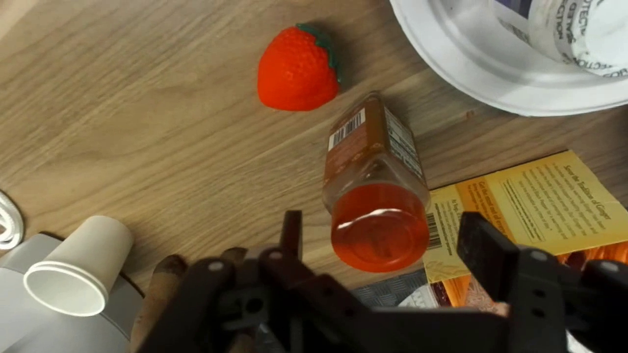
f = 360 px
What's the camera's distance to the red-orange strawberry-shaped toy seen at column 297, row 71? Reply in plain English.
Estimated at 7.3 inches.

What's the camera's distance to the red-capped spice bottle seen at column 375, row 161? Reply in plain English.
Estimated at 6.7 inches.

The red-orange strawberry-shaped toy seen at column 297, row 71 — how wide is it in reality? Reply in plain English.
Maybe 1.8 inches.

